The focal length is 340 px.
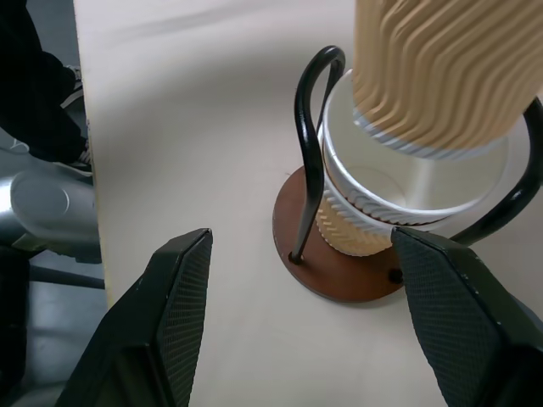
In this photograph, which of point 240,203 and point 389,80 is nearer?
point 389,80

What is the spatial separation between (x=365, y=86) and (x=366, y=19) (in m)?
0.02

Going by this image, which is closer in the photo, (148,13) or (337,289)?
(337,289)

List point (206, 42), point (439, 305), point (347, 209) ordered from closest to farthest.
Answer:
point (439, 305)
point (347, 209)
point (206, 42)

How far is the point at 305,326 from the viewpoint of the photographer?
0.701ft

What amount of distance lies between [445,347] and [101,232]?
0.757ft

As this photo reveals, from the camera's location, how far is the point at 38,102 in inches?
34.15

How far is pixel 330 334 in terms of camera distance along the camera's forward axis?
21.2 cm

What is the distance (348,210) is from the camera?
0.14 metres

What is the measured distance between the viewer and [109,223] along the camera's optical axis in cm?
24.2

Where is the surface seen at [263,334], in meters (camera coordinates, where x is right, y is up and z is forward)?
(-0.003, -0.082, 0.211)

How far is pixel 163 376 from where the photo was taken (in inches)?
2.41

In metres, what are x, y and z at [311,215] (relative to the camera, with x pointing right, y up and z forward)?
(0.019, -0.005, 0.147)

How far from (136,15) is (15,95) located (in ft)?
2.30

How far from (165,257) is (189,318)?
0.050ft

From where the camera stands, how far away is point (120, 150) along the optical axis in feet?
0.87

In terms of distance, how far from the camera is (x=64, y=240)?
0.38m

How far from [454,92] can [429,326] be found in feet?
0.20

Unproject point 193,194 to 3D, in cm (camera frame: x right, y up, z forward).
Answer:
(-5.5, 0.7, 24.9)

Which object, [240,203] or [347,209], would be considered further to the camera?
[240,203]

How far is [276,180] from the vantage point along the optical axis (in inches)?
9.97

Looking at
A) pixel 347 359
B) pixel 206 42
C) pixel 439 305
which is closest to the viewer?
pixel 439 305

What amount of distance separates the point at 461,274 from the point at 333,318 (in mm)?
157
